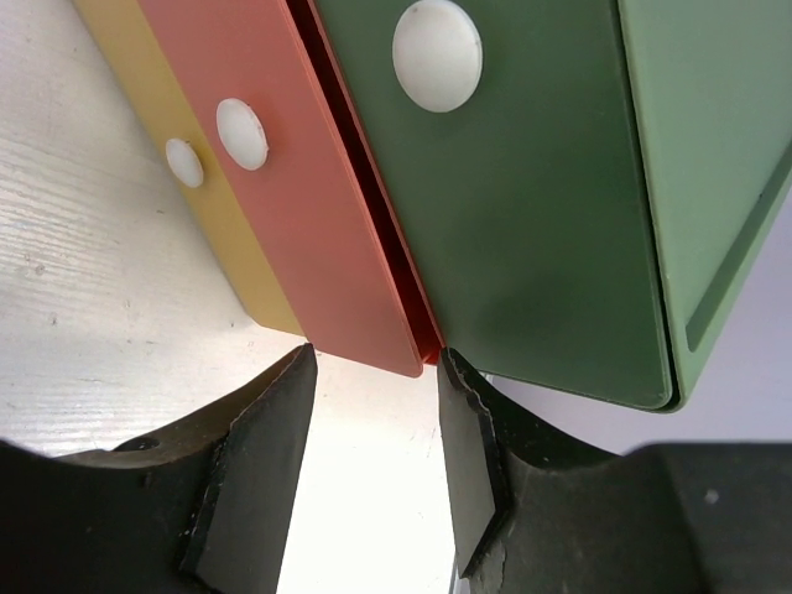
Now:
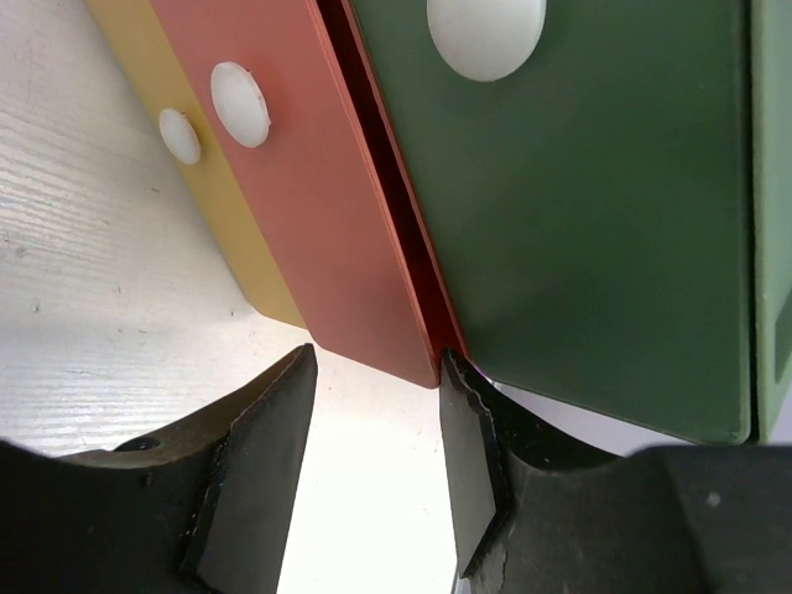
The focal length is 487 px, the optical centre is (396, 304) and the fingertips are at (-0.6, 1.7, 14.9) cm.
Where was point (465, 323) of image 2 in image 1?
[441, 316]
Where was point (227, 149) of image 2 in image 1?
[228, 172]
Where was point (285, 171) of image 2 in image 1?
[279, 189]
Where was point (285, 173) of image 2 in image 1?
[279, 191]
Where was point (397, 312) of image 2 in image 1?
[384, 313]
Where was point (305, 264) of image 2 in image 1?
[298, 272]
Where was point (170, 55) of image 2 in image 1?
[176, 91]
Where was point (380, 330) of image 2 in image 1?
[366, 328]
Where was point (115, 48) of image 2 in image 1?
[125, 86]
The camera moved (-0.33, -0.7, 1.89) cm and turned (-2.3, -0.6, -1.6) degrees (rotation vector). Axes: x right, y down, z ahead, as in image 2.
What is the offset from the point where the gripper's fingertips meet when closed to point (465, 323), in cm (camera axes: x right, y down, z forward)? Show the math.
Match in image 1: (441, 316)
Lens distortion: small
With the camera's turn undone = (441, 316) rotated by (2.3, 0.6, 1.6) degrees = (446, 298)
Disparity in y = 298 - 323 = -25 px
Pixels from centre = 298 - 304 = -6 px
Depth = (focal length * move down - pixels from centre * move ahead) / disparity = (487 * (-0.7) - (-6) * 1.89) / (-25) = (-340.9 - (-11.34)) / (-25) = -329.56 / (-25) = 13.2 cm
Right of the camera = (x - centre x) * depth / focal length = (465 - 396) * 13.2 / 487 = 1.9 cm
Down from the camera = (y - centre y) * depth / focal length = (323 - 304) * 13.2 / 487 = 0.5 cm
Offset = (right, down, depth) - fingertips = (1.9, 0.5, 13.2) - (-0.6, 1.7, 14.9) = (2.5, -1.2, -1.7) cm
Between the fingers? no
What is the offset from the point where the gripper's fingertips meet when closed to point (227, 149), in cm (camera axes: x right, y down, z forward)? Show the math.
Match in image 1: (228, 172)
Lens distortion: small
With the camera's turn undone = (228, 172) rotated by (2.3, 0.6, 1.6) degrees = (236, 147)
Disparity in x = 236 - 227 = 9 px, too small to triangulate
Estimated depth: about 15.3 cm
Right of the camera = (x - centre x) * depth / focal length = (227 - 396) * 15.3 / 487 = -5.3 cm
Down from the camera = (y - centre y) * depth / focal length = (149 - 304) * 15.3 / 487 = -4.9 cm
Offset = (right, down, depth) - fingertips = (-5.3, -4.9, 15.3) - (-0.6, 1.7, 14.9) = (-4.7, -6.6, 0.4) cm
Between the fingers? no
